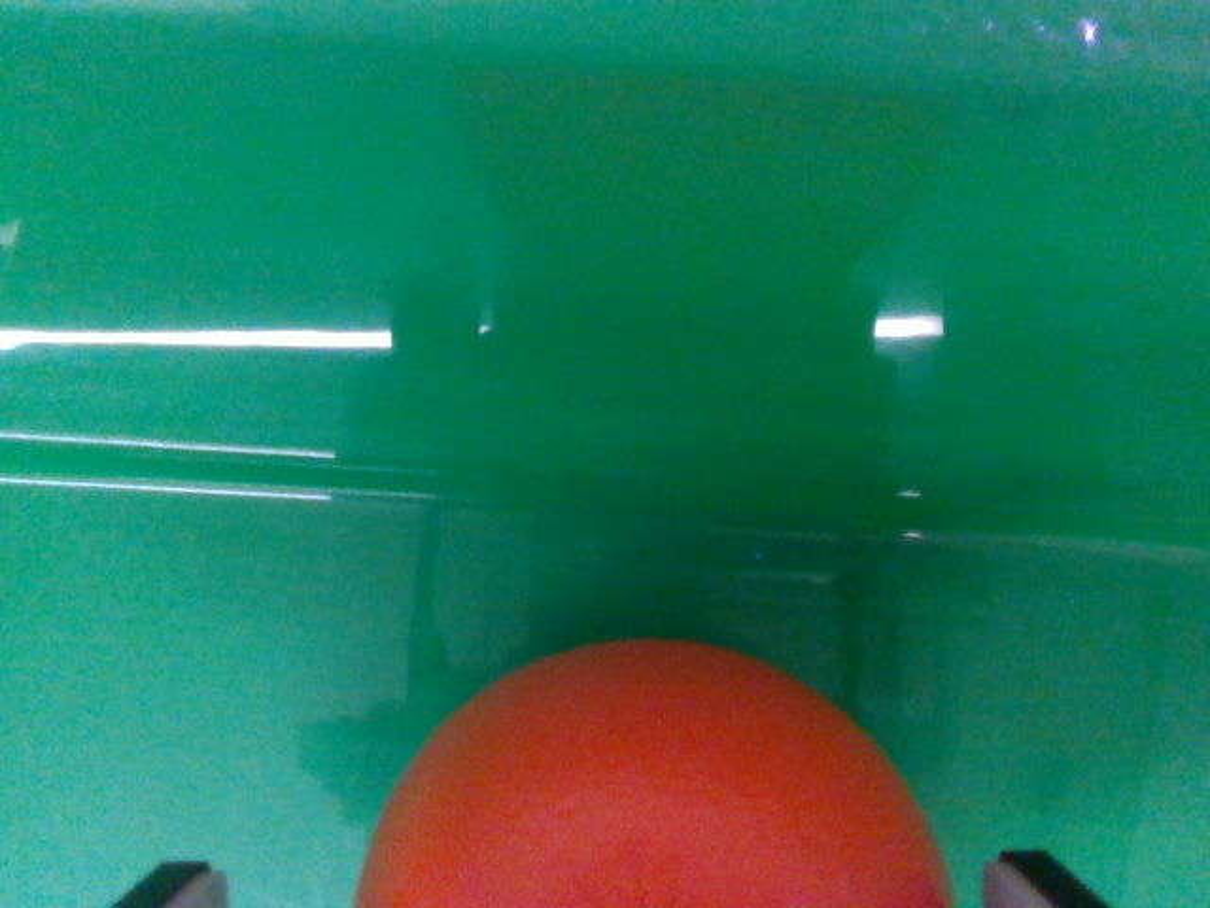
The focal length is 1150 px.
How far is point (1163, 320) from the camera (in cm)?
18.4
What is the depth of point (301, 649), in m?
0.18
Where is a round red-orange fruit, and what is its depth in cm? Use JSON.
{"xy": [653, 774], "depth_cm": 12.1}
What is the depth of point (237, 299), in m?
0.18
